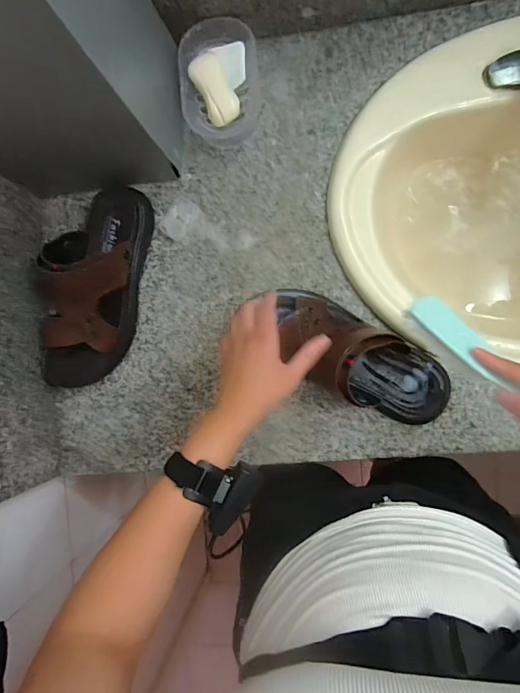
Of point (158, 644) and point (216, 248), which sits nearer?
point (216, 248)

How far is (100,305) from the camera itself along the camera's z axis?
559mm

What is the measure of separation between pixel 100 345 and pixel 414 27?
60.5 cm

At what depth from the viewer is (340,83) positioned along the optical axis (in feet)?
1.88

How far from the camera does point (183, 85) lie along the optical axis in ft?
1.81

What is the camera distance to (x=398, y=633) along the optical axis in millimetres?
292

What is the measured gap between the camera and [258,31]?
22.86 inches

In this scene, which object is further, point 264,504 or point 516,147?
point 264,504

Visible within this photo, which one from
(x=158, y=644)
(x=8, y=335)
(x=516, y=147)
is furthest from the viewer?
(x=158, y=644)

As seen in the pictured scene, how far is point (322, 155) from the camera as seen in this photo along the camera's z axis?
1.886 ft

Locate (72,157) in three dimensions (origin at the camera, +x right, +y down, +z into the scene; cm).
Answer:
(-28.1, -28.4, 63.0)

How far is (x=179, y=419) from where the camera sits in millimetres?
589

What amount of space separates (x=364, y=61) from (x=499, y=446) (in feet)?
1.77

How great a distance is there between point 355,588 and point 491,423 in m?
0.32

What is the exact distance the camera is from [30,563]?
0.55 meters

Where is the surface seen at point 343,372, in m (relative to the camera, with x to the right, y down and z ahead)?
(0.096, 0.030, 0.481)

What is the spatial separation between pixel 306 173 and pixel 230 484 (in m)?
0.42

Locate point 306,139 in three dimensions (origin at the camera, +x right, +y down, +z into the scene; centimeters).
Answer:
(6.4, -28.6, 57.9)

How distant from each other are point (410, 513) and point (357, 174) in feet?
1.37

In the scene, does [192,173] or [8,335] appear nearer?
[8,335]

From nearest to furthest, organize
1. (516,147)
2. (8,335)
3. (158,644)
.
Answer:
(8,335)
(516,147)
(158,644)

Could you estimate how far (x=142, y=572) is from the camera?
1.134 feet

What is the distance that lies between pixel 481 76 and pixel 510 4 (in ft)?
0.38
